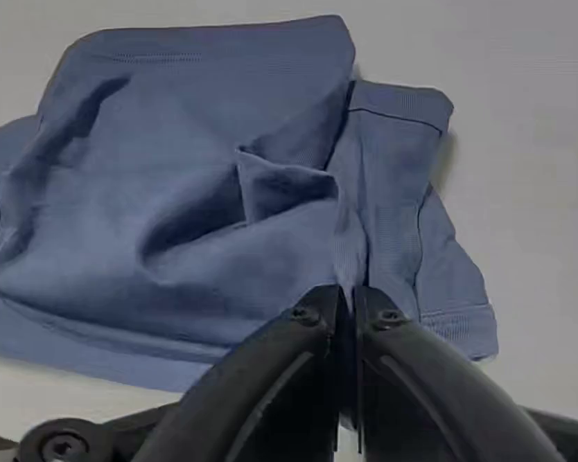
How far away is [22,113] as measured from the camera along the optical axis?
0.241m

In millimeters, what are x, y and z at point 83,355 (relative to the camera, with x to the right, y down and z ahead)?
(-90, 59, 159)

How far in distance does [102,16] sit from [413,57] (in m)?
0.249

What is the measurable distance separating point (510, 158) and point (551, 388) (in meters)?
0.108

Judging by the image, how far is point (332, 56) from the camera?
18.6 centimetres

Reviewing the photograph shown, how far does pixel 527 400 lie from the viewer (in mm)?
133

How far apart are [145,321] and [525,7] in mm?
276

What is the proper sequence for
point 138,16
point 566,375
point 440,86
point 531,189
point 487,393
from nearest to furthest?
point 487,393 → point 566,375 → point 531,189 → point 440,86 → point 138,16

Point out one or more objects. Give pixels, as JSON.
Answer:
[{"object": "T-shirt", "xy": [180, 185]}, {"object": "sleeve", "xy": [399, 135]}]

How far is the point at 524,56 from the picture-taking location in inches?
7.10

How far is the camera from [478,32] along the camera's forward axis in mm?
193

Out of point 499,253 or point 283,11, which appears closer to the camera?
point 499,253

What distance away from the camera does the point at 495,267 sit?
15.2 cm

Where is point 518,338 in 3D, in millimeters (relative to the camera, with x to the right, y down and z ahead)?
(89, 49, 141)

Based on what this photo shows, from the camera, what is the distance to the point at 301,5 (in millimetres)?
226

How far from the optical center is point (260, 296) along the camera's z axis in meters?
0.141

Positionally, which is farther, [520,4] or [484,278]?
[520,4]

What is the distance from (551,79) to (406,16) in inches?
3.81
